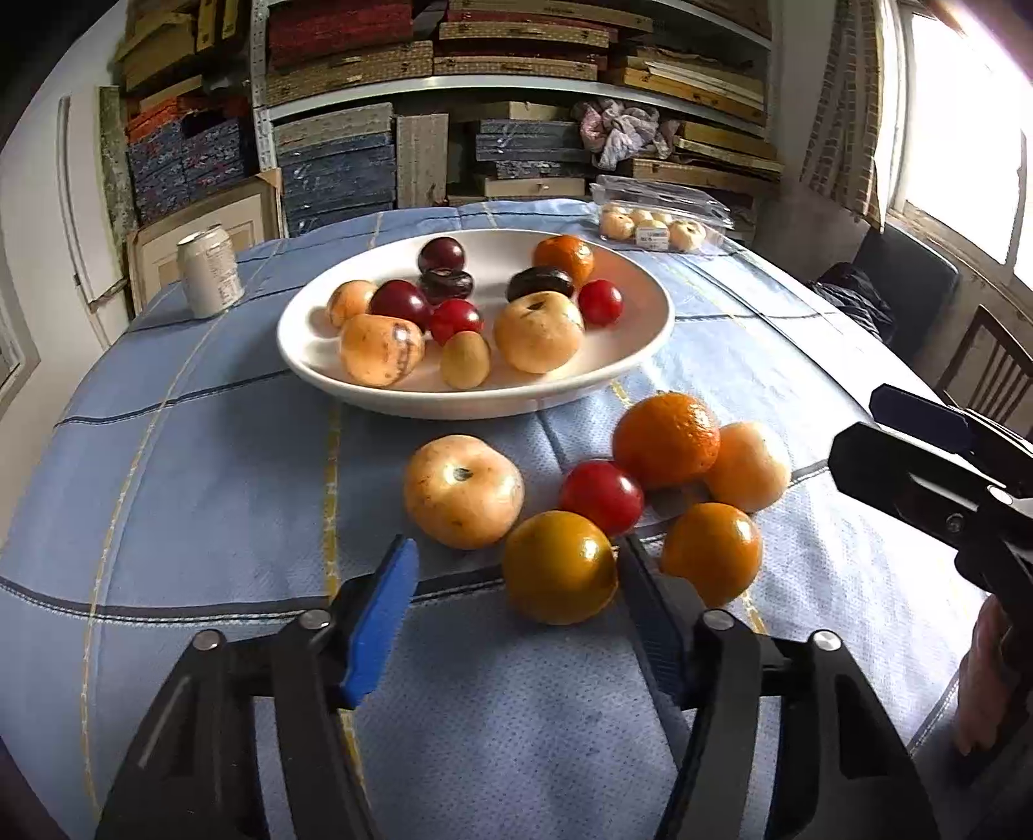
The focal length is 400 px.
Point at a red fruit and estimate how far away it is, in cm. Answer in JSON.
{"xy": [597, 491], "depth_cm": 13.9}
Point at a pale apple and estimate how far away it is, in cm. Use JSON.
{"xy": [464, 491], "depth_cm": 13.5}
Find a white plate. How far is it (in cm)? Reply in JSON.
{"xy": [306, 339], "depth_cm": 22.4}
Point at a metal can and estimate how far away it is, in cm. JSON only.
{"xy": [206, 258], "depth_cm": 26.4}
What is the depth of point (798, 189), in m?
1.06
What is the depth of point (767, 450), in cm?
15.2
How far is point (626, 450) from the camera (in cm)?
15.3
